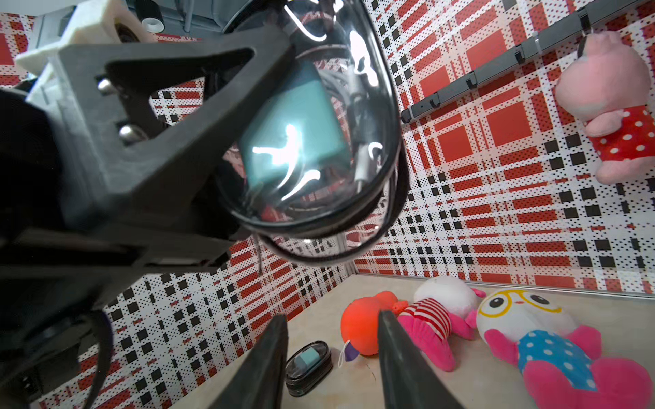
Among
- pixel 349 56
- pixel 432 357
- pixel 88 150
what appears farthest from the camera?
pixel 432 357

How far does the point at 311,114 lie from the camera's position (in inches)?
3.40

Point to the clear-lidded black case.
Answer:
(312, 226)

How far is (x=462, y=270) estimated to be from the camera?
0.675m

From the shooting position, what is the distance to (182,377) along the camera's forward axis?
2.022ft

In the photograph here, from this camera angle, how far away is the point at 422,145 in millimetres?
649

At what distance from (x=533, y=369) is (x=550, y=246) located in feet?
1.226

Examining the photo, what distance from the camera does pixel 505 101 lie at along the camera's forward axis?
0.490 meters

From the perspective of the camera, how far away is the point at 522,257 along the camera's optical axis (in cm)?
55.6

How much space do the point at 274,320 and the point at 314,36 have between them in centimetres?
10.9

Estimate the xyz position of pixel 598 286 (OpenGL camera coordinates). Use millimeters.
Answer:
(544, -162, -463)

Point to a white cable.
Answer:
(355, 85)

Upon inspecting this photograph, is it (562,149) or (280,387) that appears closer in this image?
(280,387)

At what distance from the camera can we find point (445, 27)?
1.724ft

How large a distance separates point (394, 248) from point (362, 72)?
80.2 cm

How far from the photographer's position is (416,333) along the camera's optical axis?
409 mm

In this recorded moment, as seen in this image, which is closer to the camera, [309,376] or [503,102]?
[309,376]

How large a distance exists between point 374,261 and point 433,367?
52.2cm

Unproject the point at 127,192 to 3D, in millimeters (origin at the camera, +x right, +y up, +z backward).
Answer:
(-55, 2, -62)
